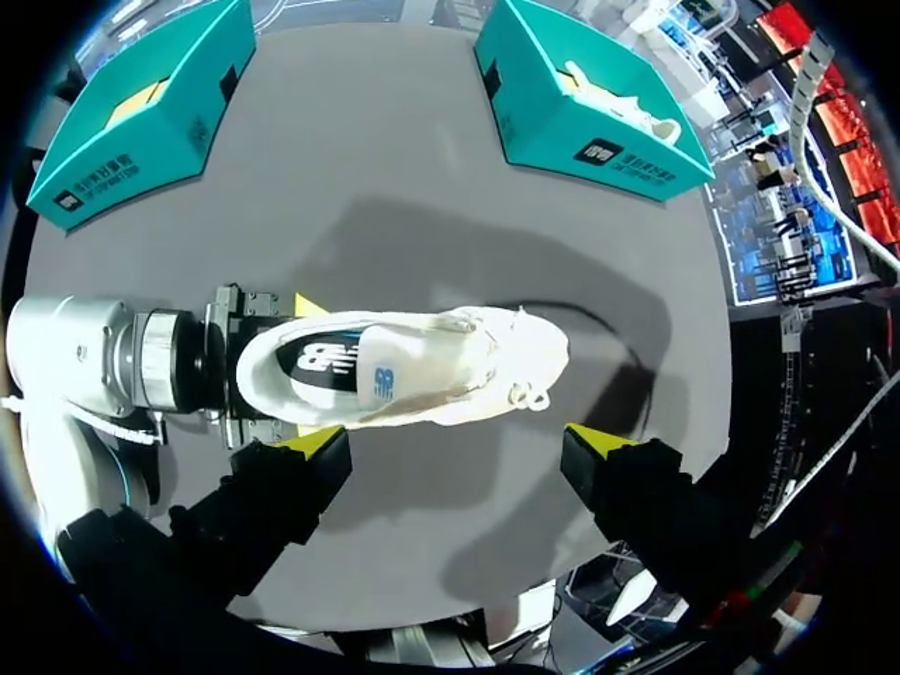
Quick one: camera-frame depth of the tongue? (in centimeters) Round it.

20 cm.

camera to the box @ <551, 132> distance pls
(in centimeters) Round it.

28 cm.

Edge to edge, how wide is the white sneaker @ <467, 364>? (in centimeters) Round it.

8 cm.

